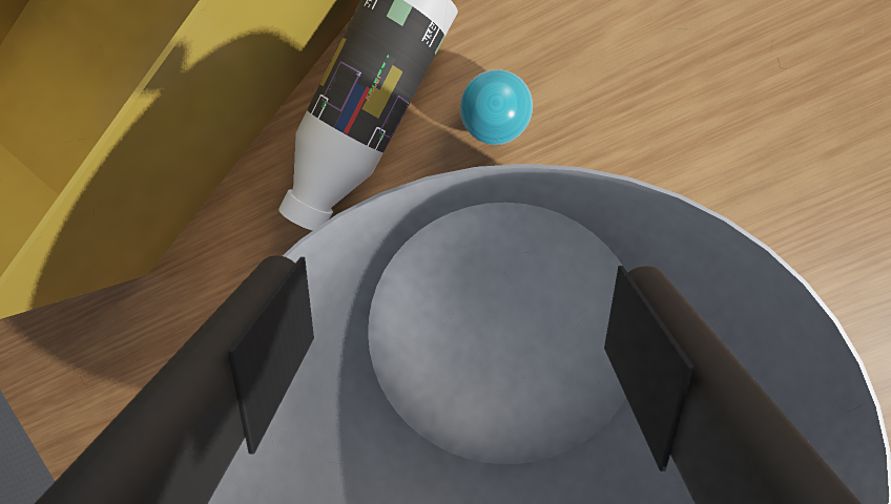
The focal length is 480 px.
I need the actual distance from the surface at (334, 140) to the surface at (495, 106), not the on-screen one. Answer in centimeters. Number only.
9.1
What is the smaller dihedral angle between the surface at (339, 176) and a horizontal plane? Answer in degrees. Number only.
44
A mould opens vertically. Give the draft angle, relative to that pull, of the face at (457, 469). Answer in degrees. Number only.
16
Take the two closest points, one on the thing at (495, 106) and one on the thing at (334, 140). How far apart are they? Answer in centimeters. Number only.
2.5
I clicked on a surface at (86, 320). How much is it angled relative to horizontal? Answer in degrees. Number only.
0
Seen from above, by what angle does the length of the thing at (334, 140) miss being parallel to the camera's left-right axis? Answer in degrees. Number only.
60
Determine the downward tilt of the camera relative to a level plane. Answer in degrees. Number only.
79
